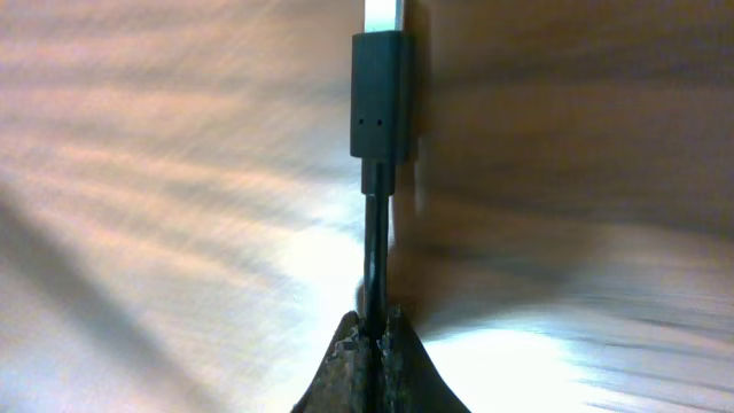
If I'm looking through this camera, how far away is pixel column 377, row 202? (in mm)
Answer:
77
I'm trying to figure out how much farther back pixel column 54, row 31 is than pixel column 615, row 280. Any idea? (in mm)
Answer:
28
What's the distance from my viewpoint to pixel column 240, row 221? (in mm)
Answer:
100
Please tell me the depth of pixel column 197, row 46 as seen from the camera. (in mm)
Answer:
84
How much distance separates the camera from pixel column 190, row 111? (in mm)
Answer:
91
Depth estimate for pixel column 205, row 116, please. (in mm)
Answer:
90
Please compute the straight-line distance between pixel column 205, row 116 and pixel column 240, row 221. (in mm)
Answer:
28
